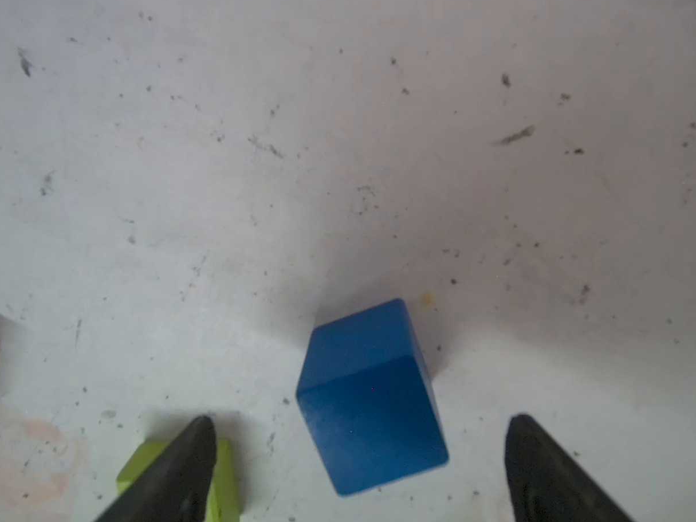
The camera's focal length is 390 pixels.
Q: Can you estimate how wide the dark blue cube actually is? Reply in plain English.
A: About 3.1 cm.
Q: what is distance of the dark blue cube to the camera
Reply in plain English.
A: 9.1 cm.
